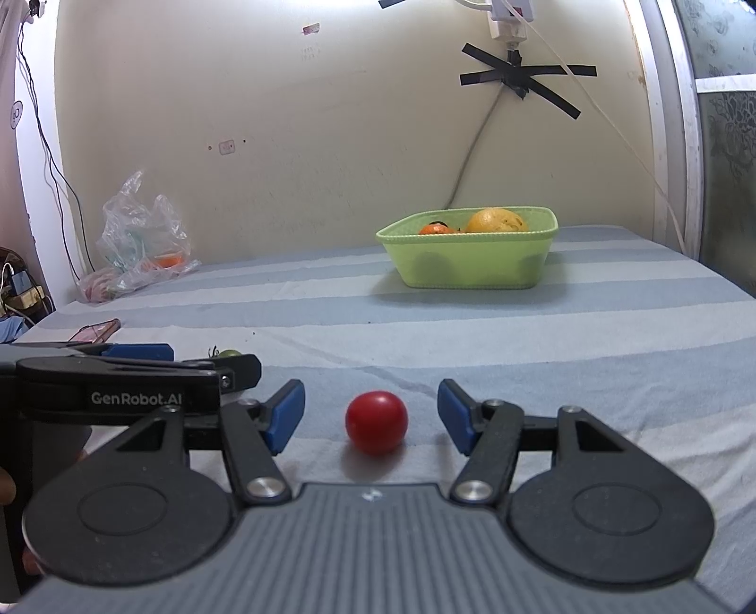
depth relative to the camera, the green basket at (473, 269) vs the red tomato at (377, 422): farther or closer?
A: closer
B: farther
B
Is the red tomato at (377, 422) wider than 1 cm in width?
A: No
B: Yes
B
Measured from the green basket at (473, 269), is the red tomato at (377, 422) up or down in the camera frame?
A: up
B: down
B
